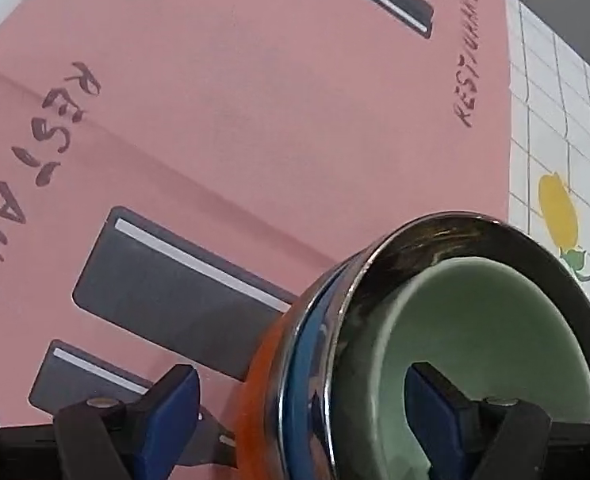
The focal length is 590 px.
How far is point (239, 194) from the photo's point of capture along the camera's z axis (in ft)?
0.834

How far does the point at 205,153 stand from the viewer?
25.3cm

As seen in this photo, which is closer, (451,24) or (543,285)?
(543,285)

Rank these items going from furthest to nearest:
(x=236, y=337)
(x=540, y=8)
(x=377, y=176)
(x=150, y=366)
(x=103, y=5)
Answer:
1. (x=540, y=8)
2. (x=377, y=176)
3. (x=103, y=5)
4. (x=236, y=337)
5. (x=150, y=366)

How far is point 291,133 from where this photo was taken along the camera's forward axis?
0.284 metres

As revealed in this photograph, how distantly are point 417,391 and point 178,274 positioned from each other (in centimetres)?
12.3

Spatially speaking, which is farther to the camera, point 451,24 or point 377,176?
point 451,24

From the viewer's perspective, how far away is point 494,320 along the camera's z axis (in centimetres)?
17.7

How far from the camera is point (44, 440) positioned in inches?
3.55

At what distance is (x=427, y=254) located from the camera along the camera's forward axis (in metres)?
0.160

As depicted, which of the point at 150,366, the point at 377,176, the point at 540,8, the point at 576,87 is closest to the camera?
the point at 150,366

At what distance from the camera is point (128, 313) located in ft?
0.686

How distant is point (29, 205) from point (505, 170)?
29.5 centimetres

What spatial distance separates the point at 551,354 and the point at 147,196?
0.531 feet

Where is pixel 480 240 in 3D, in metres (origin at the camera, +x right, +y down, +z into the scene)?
(0.055, 0.000, 0.171)

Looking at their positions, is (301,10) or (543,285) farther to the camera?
(301,10)

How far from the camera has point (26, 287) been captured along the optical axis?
19.2cm

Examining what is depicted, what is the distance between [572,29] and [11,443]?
1762 mm

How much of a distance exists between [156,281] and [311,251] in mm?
75

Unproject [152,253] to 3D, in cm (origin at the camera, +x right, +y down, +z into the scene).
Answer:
(-5.5, 0.5, 22.3)

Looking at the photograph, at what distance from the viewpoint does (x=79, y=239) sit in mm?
209

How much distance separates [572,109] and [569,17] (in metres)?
1.239

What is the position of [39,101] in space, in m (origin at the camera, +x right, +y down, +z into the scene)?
(-0.103, -0.056, 0.219)
